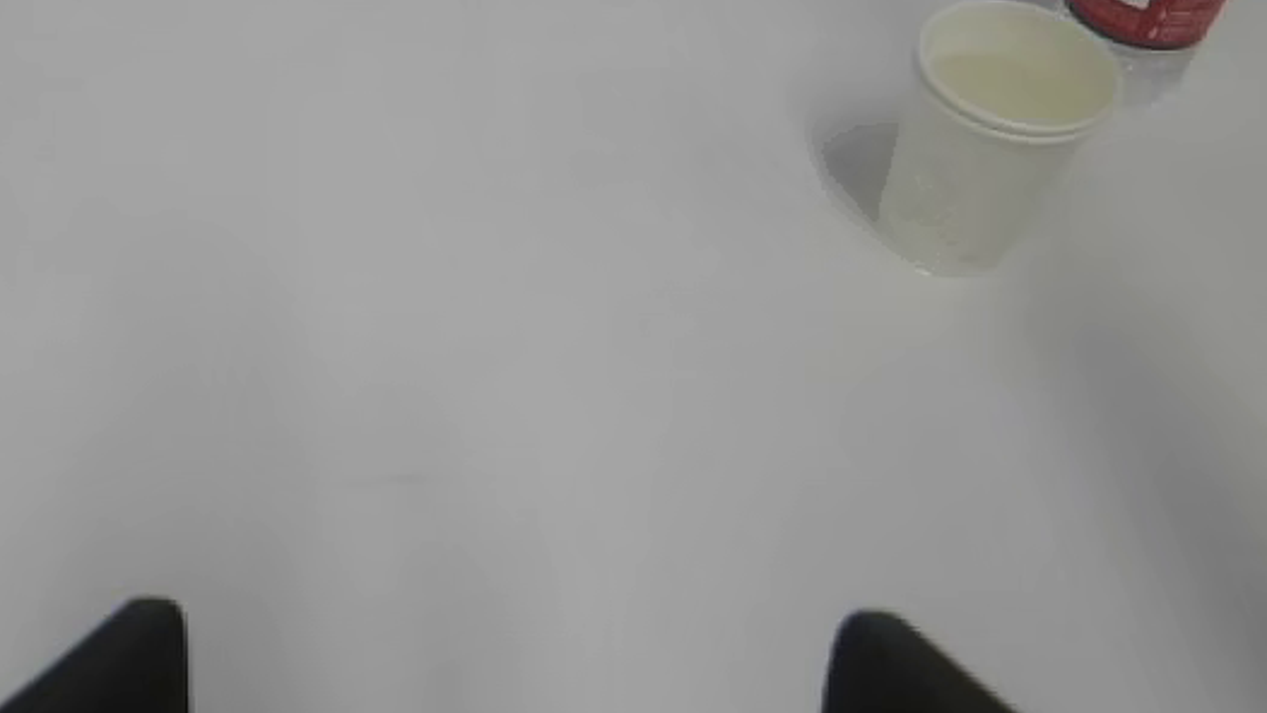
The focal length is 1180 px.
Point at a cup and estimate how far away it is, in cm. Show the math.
Position in the image: (1017, 85)
Opposite edges: (917, 86), (1051, 184)
Size in pixels = sqrt((1051 - 917)^2 + (184 - 86)^2) = 166 px
Real size: about 5.9 cm
Depth = focal length * real size / size in pixels = 1180 * 5.9 / 166 = 41.9 cm
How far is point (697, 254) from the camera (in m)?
0.470
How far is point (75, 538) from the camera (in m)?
0.380
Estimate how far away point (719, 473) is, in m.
0.403
